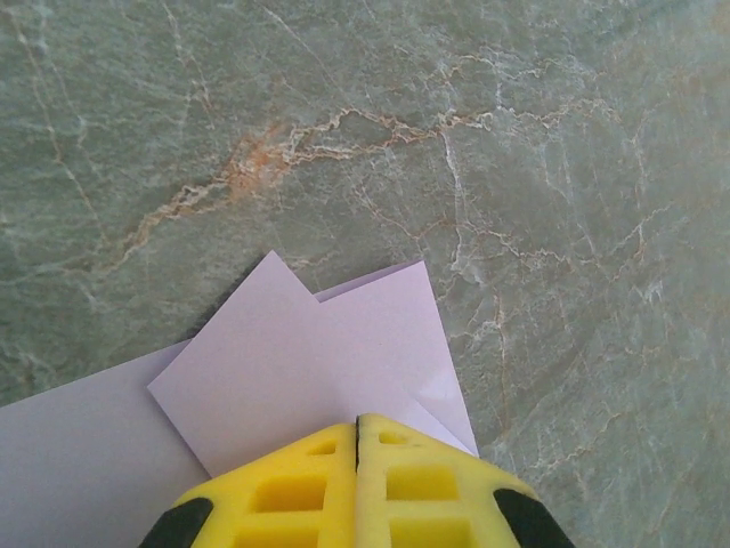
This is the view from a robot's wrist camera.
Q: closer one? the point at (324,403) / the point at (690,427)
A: The point at (324,403)
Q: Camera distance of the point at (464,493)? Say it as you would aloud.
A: Six centimetres
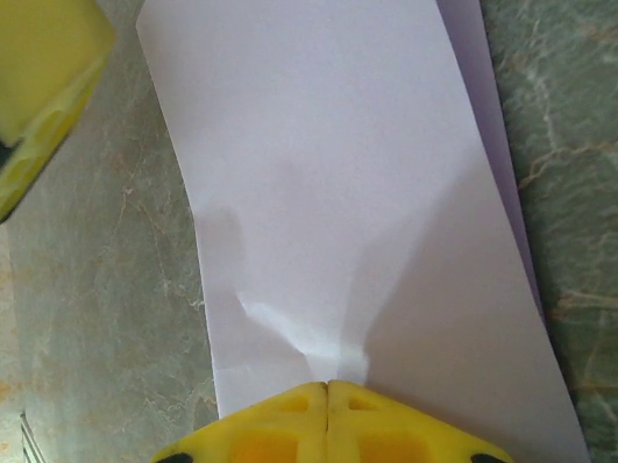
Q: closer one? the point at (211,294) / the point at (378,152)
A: The point at (378,152)
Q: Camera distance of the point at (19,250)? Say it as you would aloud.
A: Forty-eight centimetres
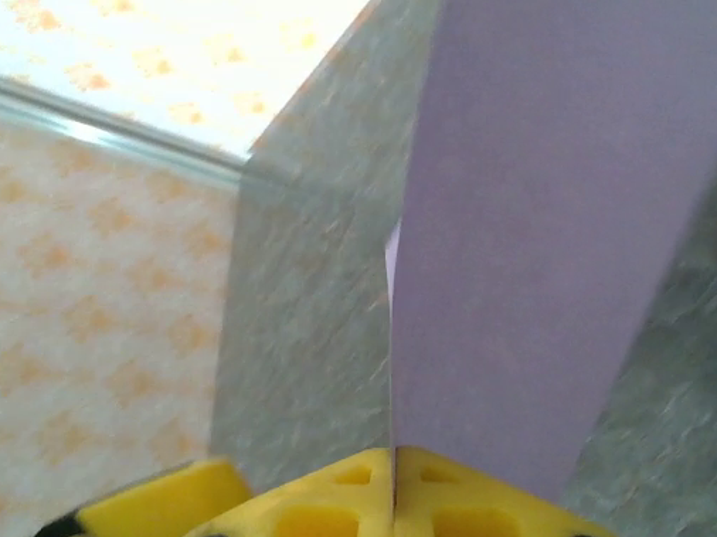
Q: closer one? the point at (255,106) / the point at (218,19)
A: The point at (218,19)
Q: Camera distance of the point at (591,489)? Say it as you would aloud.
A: Twenty-four centimetres
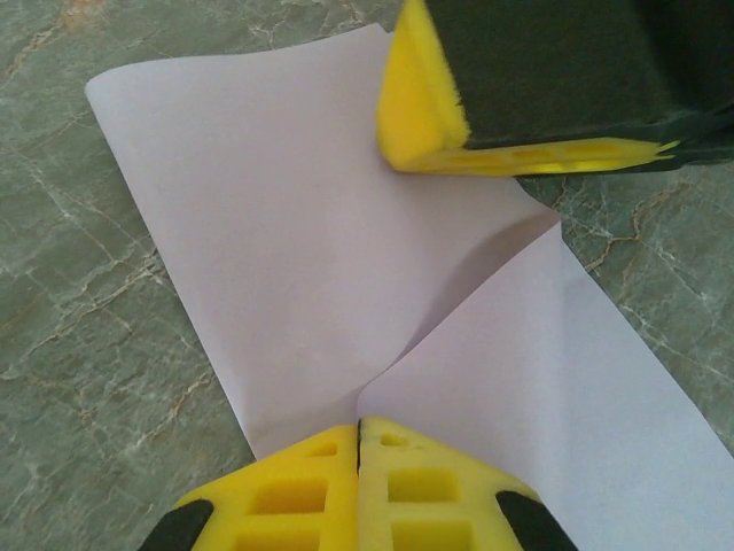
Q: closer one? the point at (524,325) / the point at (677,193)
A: The point at (524,325)
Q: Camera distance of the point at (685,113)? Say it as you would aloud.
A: Seven centimetres
